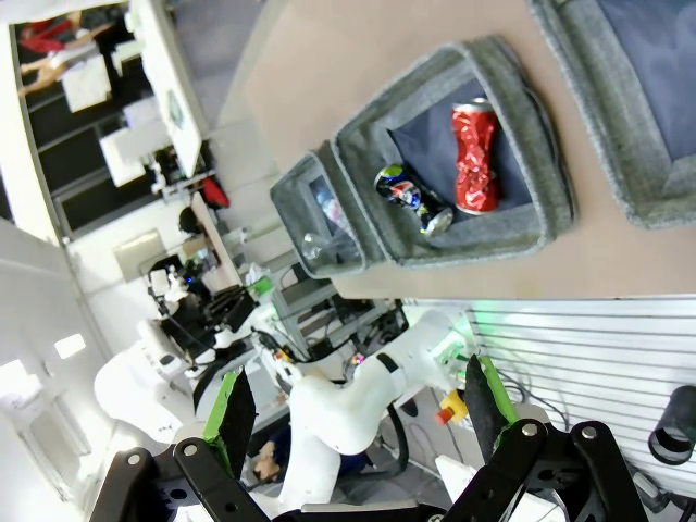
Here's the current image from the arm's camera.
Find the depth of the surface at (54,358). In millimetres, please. Somewhere near 2849 mm.
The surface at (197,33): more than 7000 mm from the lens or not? no
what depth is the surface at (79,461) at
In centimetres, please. Maybe 221.1 cm.
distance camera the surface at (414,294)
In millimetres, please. Its depth is about 719 mm.
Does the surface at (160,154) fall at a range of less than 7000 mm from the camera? yes
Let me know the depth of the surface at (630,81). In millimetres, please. Depth: 247 mm.
